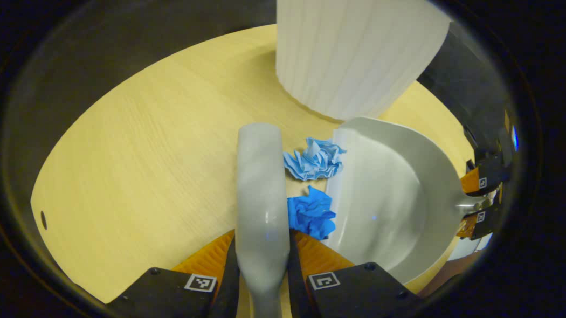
closer to viewer the ribbed white bin located at (346, 48) vs the pale wood tabletop located at (142, 161) = the ribbed white bin
camera-to-point at (379, 59) distance = 117 millimetres
depth reading for the point at (267, 171) = 125 millimetres
depth offset the point at (143, 77) relative to the point at (373, 224) = 58 millimetres
depth of the point at (396, 91) = 157 millimetres
distance the ribbed white bin located at (346, 48) to the pale wood tabletop located at (142, 161) = 272 millimetres
est. distance the point at (244, 77) to the point at (396, 91) = 228 millimetres
the point at (330, 226) vs the point at (244, 77) farther = the point at (244, 77)
